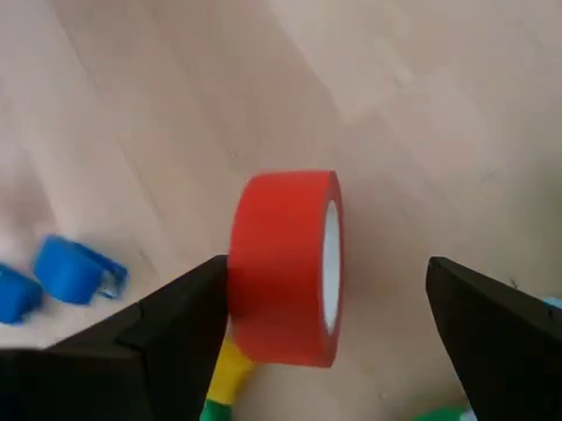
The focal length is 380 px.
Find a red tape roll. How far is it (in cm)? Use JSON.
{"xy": [285, 275], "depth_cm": 9.7}
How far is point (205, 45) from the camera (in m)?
0.175
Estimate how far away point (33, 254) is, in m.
0.185
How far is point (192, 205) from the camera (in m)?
0.169
